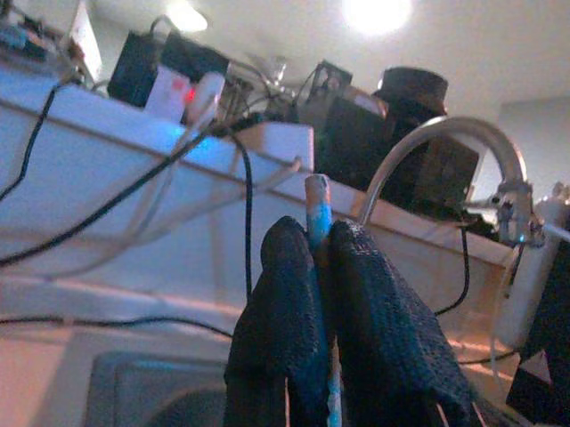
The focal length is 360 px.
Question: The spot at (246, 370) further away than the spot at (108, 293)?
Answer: no

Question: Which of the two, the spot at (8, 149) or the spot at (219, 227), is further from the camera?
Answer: the spot at (219, 227)

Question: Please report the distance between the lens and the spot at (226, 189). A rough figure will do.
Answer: 43 cm

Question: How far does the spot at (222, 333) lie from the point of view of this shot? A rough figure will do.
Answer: 46 cm

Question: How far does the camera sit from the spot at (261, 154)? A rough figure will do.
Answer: 40 cm

